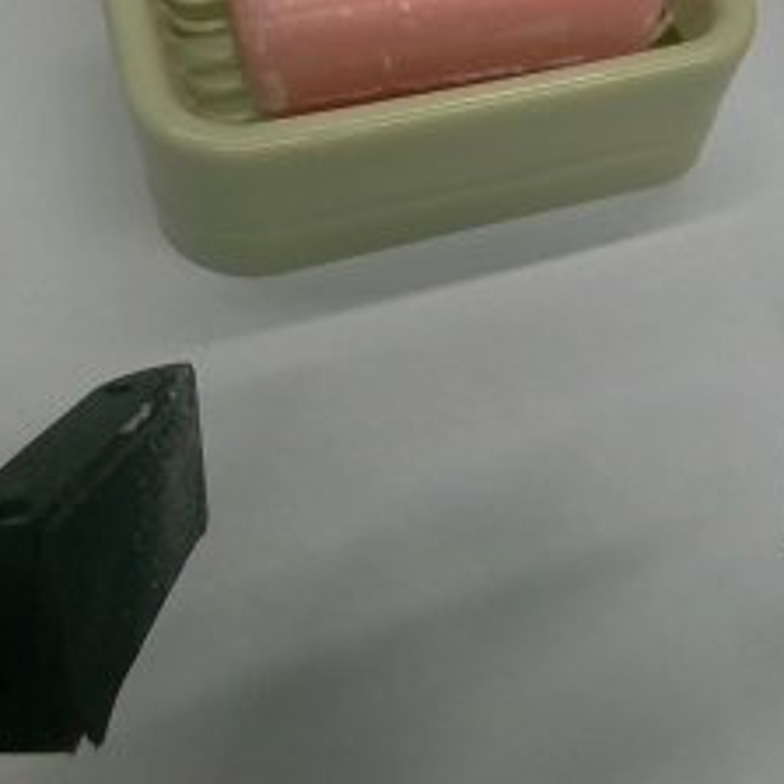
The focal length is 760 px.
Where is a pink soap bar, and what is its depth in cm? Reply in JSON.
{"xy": [369, 22], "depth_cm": 12.5}
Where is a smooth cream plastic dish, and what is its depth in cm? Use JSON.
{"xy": [285, 194], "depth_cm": 13.2}
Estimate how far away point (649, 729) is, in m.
0.119
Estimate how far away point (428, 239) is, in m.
0.157
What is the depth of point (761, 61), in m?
0.189
